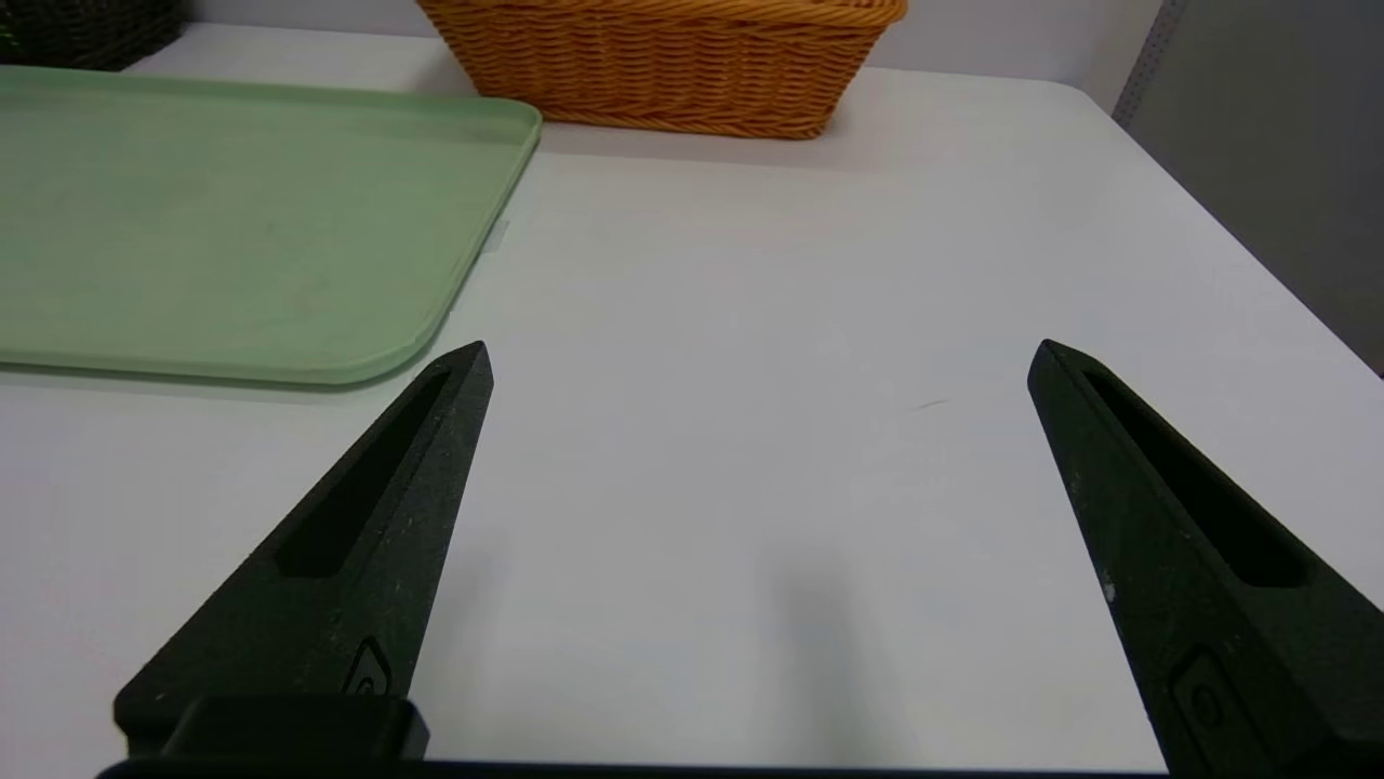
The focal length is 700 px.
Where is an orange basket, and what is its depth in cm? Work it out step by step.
Location: (661, 65)
Edge pixels: (464, 70), (859, 70)
Span in the image = 859 - 464 = 395 px
Real span: about 24.0 cm
Depth = focal length * real span / span in the image = 700 * 24.0 / 395 = 42.5 cm
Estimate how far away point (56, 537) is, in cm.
20.7
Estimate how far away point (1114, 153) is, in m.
0.47
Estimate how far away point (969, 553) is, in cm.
22.0
